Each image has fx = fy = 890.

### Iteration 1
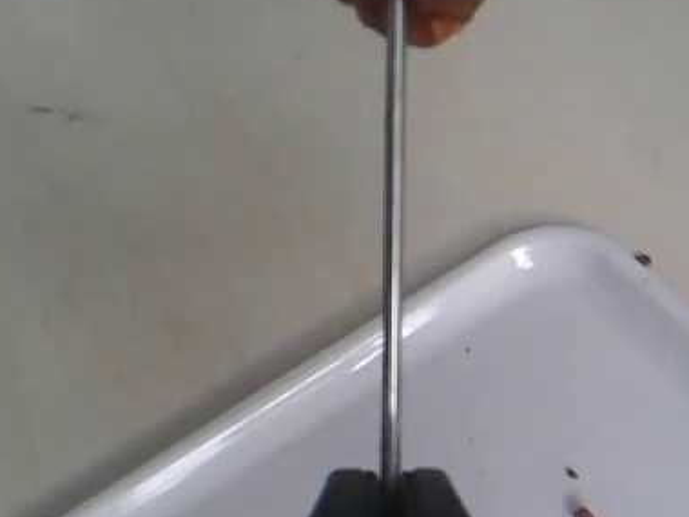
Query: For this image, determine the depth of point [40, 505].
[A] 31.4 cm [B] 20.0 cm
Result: [A] 31.4 cm
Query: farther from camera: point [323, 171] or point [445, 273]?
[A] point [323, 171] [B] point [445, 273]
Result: [A] point [323, 171]
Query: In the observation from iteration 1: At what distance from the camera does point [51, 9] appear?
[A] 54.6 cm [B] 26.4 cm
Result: [A] 54.6 cm
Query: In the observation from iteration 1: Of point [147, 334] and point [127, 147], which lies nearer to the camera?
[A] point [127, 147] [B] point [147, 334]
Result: [B] point [147, 334]

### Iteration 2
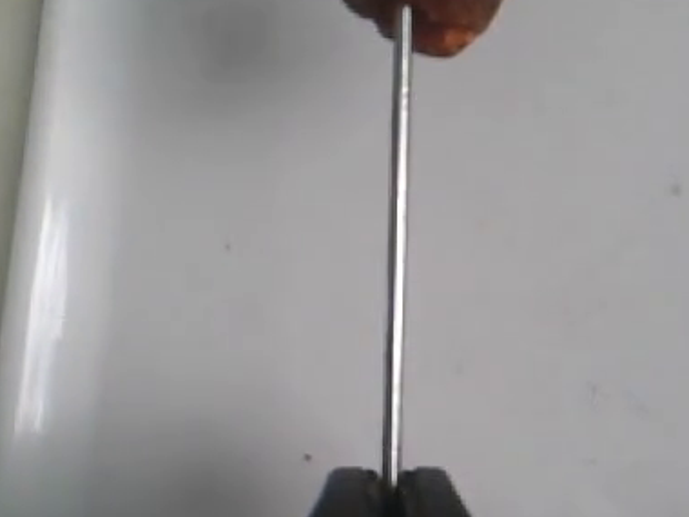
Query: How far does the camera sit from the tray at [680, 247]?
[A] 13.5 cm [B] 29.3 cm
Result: [A] 13.5 cm
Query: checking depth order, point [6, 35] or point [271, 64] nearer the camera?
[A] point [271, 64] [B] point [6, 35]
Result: [A] point [271, 64]
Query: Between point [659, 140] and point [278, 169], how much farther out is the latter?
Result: 3.1 cm
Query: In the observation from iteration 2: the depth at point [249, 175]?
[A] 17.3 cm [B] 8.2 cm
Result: [A] 17.3 cm

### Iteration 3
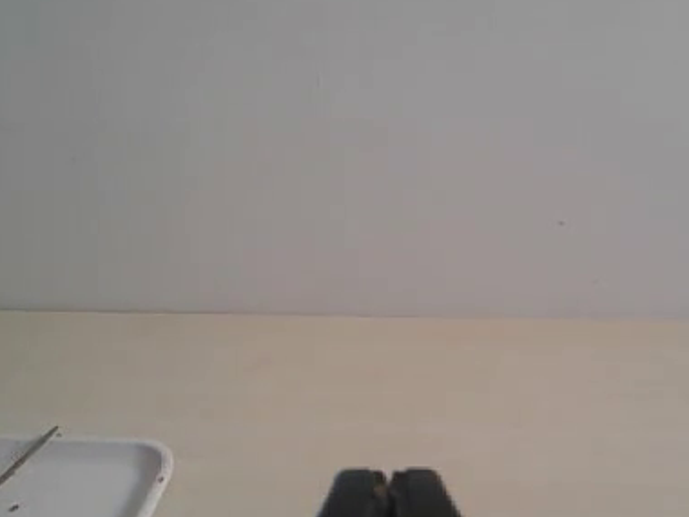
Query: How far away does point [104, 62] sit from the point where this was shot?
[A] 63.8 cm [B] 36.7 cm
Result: [A] 63.8 cm
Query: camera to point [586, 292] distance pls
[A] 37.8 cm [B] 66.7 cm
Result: [B] 66.7 cm
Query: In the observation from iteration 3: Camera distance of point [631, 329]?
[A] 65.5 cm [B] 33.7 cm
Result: [A] 65.5 cm
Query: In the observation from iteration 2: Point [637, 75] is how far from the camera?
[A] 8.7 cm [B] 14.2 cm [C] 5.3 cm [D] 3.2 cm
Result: [B] 14.2 cm
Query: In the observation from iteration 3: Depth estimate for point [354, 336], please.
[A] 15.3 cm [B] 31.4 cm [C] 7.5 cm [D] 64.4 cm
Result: [D] 64.4 cm
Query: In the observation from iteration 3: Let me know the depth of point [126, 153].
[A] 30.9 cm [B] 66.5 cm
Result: [B] 66.5 cm
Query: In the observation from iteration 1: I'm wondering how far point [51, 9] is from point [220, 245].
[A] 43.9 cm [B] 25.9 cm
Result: [B] 25.9 cm
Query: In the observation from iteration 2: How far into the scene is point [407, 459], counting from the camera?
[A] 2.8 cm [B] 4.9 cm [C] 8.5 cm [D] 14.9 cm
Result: [D] 14.9 cm
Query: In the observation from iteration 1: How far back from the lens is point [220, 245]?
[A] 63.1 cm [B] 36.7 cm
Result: [B] 36.7 cm
